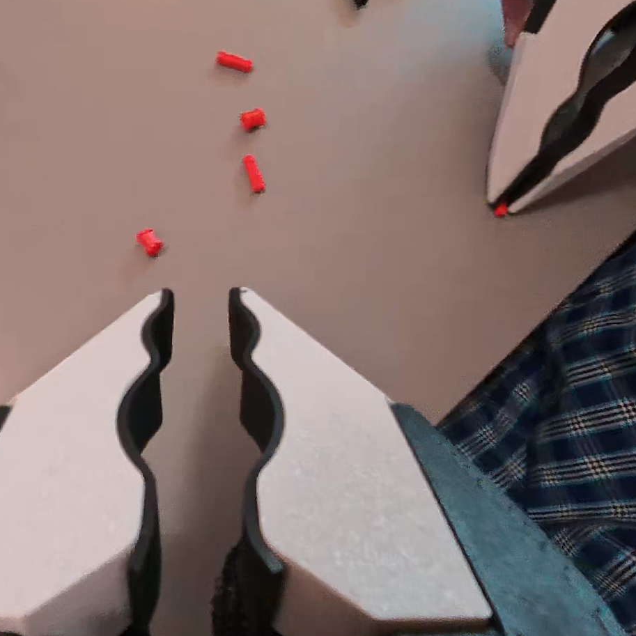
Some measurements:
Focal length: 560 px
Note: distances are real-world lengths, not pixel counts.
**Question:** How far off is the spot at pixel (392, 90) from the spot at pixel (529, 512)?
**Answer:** 7.8 inches

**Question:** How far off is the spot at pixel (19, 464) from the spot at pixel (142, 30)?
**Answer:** 8.7 inches

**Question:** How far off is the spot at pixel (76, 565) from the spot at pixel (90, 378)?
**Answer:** 1.5 inches

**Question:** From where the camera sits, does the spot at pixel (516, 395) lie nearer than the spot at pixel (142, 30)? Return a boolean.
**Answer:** false

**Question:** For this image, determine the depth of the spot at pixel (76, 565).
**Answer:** 2.4 inches

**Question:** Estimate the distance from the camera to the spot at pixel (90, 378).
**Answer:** 3.7 inches

